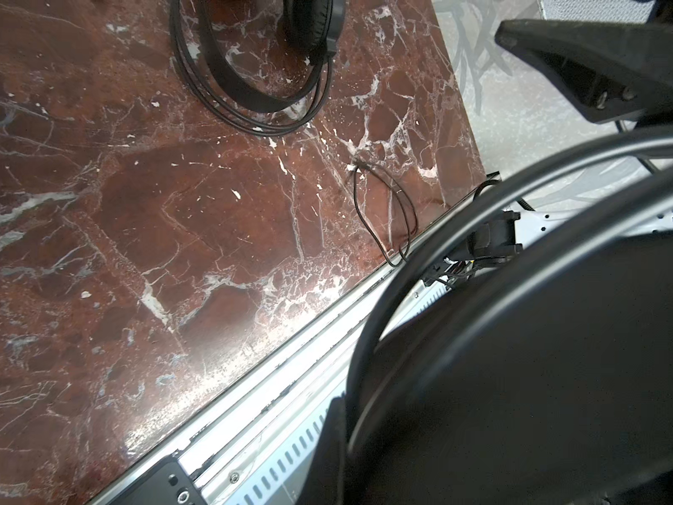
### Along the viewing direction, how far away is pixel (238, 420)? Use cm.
approx. 33.3 centimeters

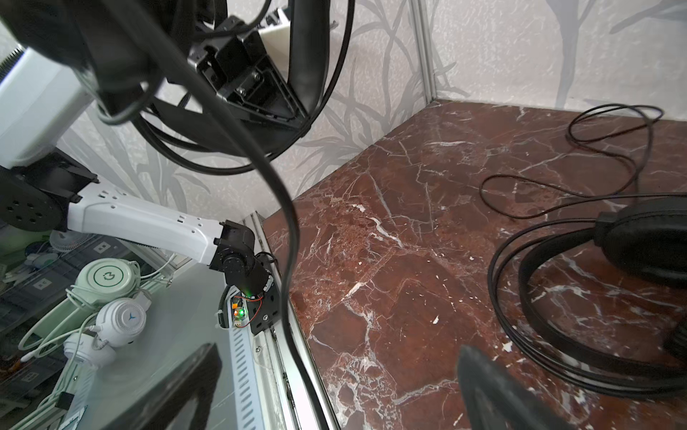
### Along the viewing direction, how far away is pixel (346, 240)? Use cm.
approx. 52.9 centimeters

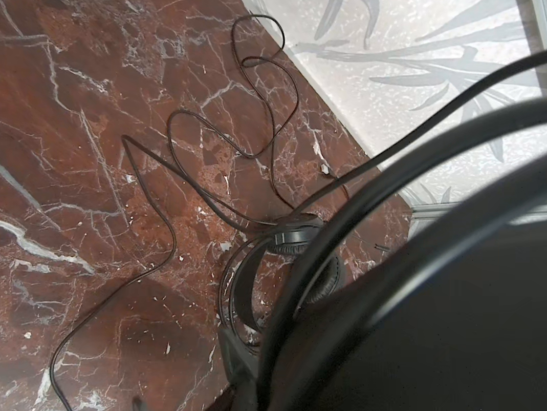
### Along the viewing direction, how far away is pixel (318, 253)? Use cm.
approx. 8.6 centimeters

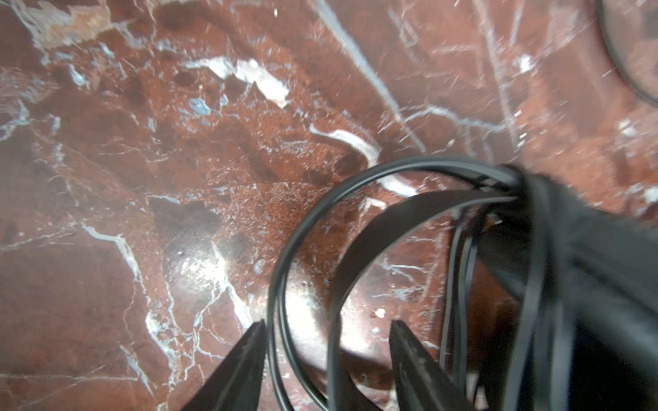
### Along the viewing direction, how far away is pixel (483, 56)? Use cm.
approx. 15.8 centimeters

